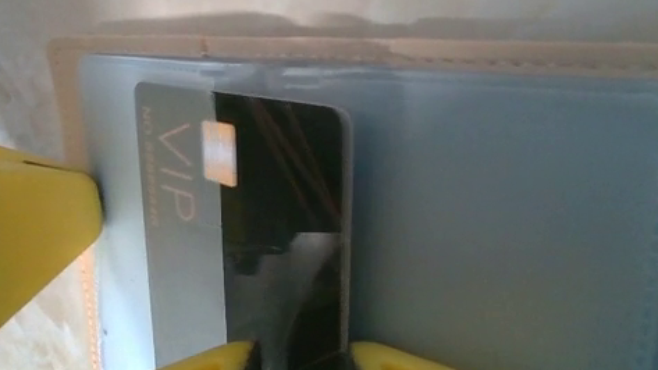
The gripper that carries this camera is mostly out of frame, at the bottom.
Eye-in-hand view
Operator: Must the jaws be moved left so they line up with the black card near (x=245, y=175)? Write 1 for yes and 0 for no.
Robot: 1
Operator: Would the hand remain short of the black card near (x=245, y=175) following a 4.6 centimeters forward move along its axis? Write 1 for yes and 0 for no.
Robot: 0
